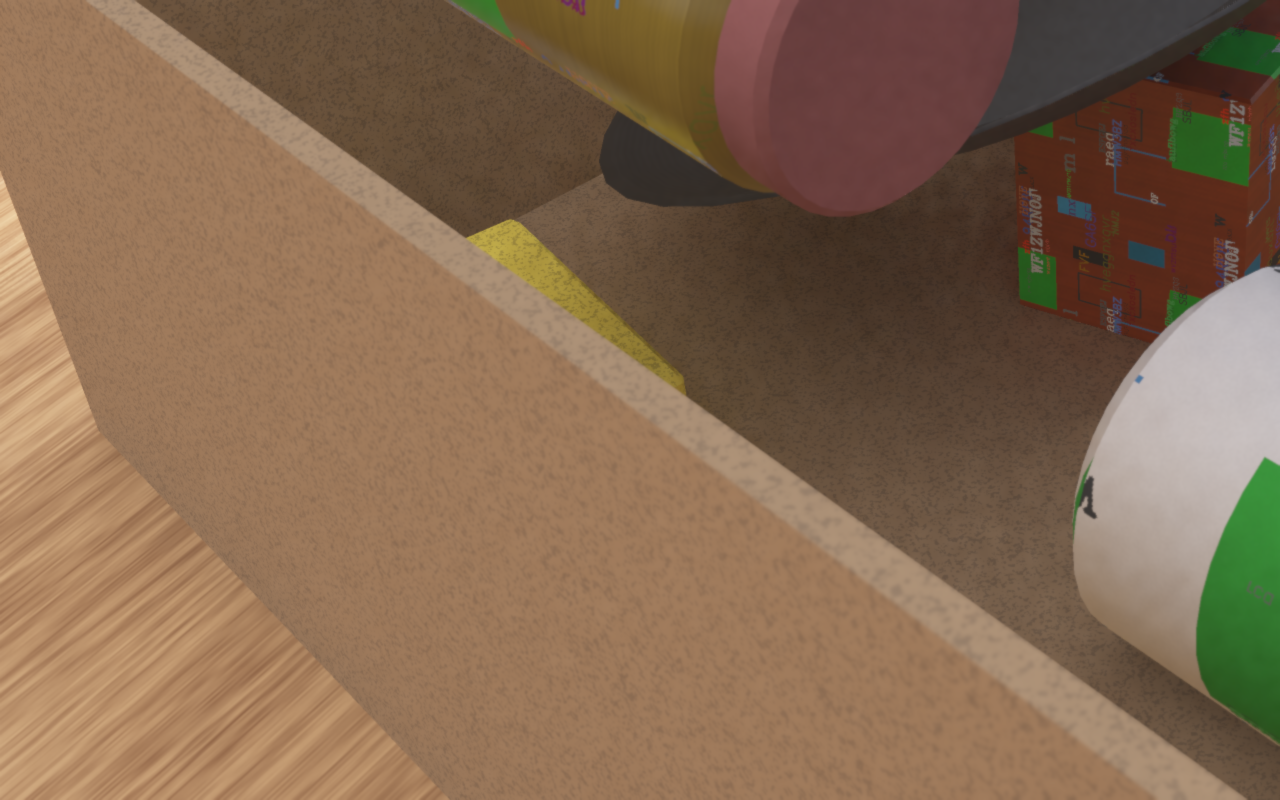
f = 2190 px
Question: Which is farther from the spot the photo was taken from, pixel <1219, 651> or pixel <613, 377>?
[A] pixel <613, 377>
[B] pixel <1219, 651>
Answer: [B]

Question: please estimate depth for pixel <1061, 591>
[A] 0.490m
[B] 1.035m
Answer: [A]

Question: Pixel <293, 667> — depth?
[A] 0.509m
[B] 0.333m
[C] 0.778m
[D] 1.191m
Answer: [A]

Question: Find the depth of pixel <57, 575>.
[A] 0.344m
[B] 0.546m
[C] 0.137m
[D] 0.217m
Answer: [B]

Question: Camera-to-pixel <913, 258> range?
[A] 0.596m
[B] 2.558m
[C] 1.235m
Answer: [A]

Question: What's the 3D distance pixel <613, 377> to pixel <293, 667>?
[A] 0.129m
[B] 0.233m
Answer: [B]

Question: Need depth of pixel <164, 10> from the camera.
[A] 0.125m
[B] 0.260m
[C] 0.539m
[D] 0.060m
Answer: [C]

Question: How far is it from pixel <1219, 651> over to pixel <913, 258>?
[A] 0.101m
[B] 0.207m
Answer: [B]

